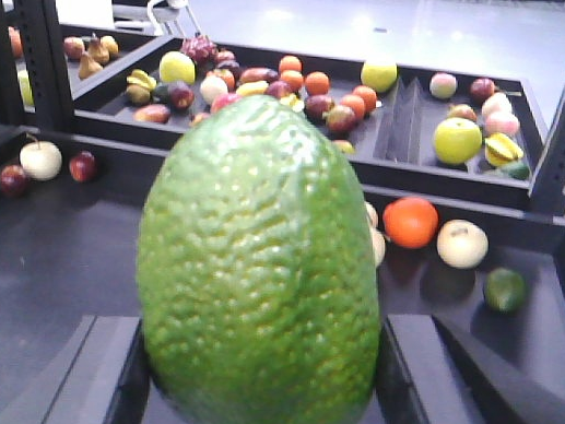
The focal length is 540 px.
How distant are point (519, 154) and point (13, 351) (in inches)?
44.33

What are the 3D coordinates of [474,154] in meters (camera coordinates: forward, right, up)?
(1.301, 0.456, 0.137)

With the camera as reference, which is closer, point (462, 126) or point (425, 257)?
point (425, 257)

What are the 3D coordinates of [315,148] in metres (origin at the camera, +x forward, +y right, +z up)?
(0.125, 0.008, 0.015)

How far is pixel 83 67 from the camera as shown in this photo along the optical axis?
162.7 cm

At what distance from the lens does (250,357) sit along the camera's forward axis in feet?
0.351

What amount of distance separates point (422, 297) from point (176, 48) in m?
1.353

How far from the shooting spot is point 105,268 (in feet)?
3.033

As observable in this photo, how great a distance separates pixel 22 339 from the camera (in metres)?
0.780

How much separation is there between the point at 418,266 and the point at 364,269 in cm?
89.7

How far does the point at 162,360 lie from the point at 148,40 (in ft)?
6.404

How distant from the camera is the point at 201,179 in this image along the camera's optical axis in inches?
4.60

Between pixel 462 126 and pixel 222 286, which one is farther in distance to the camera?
pixel 462 126

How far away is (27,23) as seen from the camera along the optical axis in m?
1.093

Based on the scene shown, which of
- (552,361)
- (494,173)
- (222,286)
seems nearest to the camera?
(222,286)

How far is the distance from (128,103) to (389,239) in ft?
2.958

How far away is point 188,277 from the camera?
0.111 meters

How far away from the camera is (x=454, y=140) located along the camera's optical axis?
127.6cm

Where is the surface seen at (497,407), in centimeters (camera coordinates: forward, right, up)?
(8.4, 3.3, -3.0)

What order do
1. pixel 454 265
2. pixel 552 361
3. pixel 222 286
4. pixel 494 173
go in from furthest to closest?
pixel 494 173 > pixel 454 265 > pixel 552 361 > pixel 222 286

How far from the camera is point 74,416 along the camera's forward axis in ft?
0.277

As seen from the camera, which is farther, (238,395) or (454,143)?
(454,143)

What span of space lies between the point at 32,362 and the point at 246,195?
751 mm
